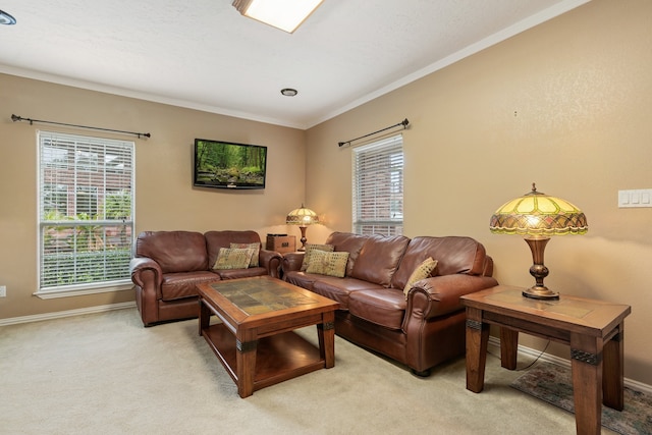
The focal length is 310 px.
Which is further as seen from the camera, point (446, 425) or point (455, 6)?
point (455, 6)

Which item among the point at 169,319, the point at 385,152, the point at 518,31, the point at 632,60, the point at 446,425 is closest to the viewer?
the point at 446,425

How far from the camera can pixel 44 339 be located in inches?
112

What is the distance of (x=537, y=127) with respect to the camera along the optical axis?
2459mm

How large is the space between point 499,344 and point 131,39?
415 centimetres

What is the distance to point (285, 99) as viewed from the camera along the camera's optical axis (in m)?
4.19

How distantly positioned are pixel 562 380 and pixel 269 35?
3438 millimetres

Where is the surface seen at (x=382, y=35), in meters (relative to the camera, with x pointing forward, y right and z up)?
(2.68, 0.49, 1.57)

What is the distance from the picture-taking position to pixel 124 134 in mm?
3883

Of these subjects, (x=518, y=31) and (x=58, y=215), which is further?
(x=58, y=215)

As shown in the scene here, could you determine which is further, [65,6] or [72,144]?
[72,144]

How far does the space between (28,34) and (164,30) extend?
1201 millimetres

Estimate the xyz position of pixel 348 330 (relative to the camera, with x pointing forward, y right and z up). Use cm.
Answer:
(274, 20, -100)

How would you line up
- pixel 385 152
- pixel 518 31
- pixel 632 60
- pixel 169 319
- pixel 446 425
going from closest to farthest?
pixel 446 425 → pixel 632 60 → pixel 518 31 → pixel 169 319 → pixel 385 152

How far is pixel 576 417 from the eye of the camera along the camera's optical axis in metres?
1.51

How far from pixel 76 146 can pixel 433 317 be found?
4.25 metres

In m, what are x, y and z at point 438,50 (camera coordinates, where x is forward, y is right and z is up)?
(2.93, 1.06, 1.58)

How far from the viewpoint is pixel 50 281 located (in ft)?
11.5

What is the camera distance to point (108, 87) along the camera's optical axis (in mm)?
3740

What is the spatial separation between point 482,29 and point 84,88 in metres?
4.27

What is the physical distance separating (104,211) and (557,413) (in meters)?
4.65

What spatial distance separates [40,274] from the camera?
3.46 m

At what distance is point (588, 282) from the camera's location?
86.7 inches
